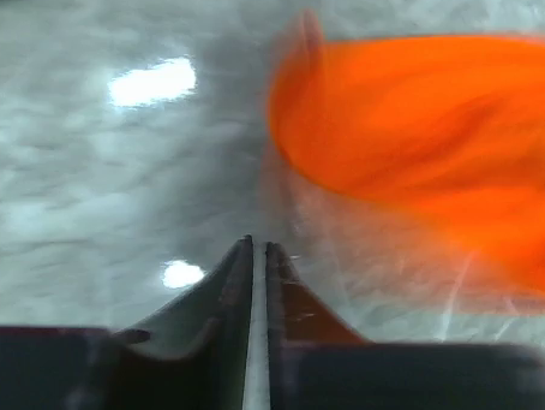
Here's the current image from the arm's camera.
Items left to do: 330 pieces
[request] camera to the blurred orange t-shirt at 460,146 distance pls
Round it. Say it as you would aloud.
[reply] Eighteen centimetres.
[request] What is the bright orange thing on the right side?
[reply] a piece of fabric
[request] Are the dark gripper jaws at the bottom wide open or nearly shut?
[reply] The jaws are nearly shut, with just a narrow gap between them.
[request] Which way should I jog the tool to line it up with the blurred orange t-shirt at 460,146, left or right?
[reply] Right.
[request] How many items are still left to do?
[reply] 330 pieces
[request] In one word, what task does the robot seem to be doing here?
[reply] folding
